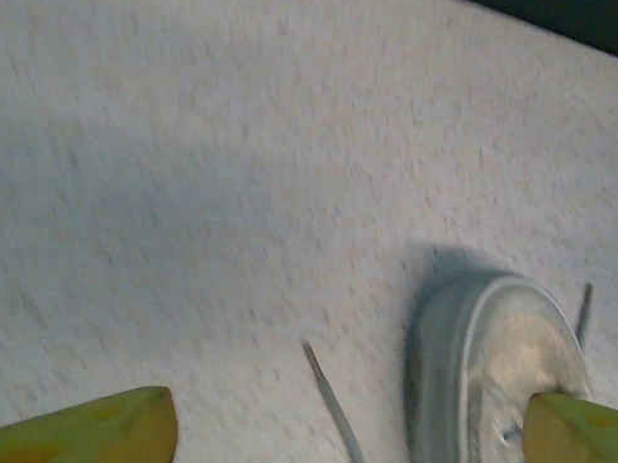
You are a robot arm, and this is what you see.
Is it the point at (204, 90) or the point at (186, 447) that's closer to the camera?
The point at (186, 447)

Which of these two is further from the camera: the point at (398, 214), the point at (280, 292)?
The point at (398, 214)

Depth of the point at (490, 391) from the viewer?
220 millimetres

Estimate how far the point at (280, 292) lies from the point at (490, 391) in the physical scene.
115 millimetres

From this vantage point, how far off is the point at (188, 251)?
257 millimetres

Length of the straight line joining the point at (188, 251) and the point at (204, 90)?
109 millimetres

